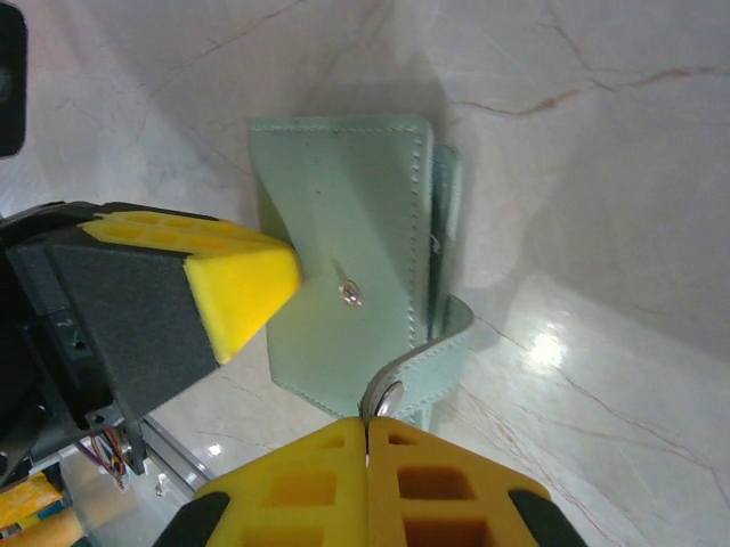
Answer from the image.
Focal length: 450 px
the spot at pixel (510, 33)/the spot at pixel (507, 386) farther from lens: the spot at pixel (507, 386)
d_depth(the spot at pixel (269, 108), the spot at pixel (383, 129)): 4.3 cm
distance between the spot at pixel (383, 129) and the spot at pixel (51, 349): 11.5 cm
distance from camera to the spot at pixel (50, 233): 12.2 cm
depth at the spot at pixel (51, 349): 13.0 cm
